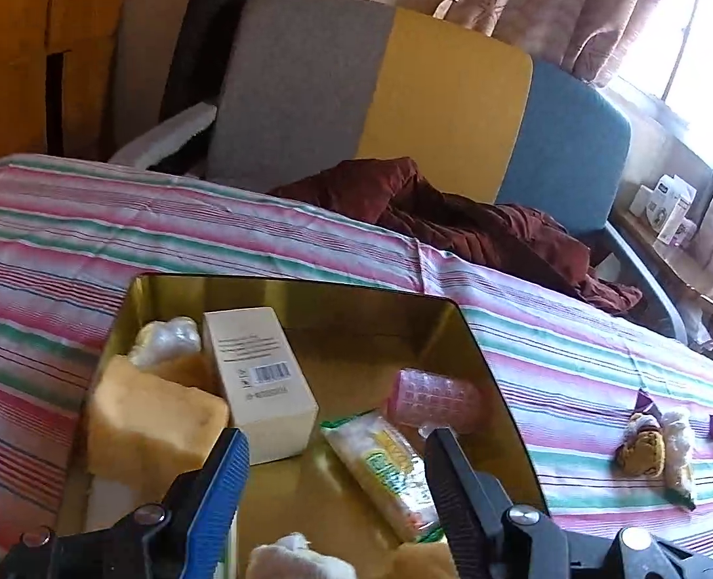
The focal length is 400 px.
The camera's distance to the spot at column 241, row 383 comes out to 228mm.
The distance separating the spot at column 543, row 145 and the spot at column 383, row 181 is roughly 587mm.
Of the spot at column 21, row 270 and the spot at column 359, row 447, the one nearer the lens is the spot at column 359, row 447.
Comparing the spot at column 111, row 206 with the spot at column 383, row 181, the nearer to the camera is the spot at column 111, row 206.
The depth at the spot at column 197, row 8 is 849mm.
